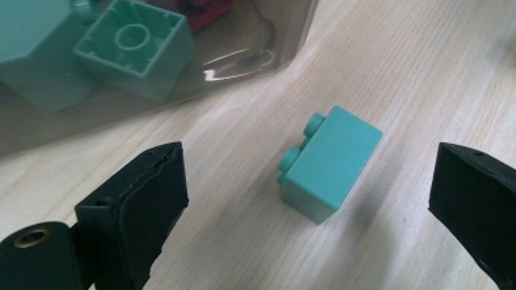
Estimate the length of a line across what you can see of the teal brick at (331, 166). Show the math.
Physical span ~ 2.0 cm
Edges: (301, 148), (355, 181)
Span in pixels = sqrt((355 - 301)**2 + (181 - 148)**2) = 63 px
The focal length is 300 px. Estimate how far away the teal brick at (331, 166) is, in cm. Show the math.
Depth = focal length * physical span / span in pixels = 300 * 2.0 / 63 = 9.5 cm
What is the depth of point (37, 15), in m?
0.10
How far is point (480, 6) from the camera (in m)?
0.17
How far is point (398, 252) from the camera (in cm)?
11.4
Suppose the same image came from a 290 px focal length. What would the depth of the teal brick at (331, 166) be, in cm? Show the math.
Depth = focal length * physical span / span in pixels = 290 * 2.0 / 63 = 9.2 cm
